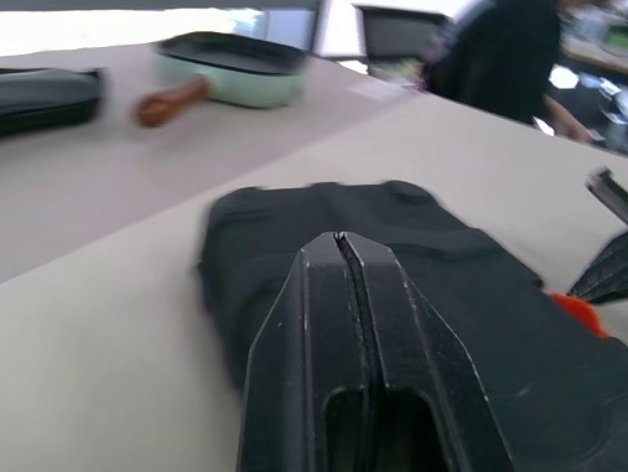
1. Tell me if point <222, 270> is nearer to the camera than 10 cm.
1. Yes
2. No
2.
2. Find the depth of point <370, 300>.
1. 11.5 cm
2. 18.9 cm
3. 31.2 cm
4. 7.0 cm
4.
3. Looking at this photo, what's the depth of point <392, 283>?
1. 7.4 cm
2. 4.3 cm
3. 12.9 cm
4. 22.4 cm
1.
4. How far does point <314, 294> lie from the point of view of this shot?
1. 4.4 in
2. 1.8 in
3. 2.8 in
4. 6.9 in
3.
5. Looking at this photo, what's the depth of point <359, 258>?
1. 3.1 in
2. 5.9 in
1.
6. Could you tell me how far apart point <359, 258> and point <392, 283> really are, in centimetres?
0.7 cm
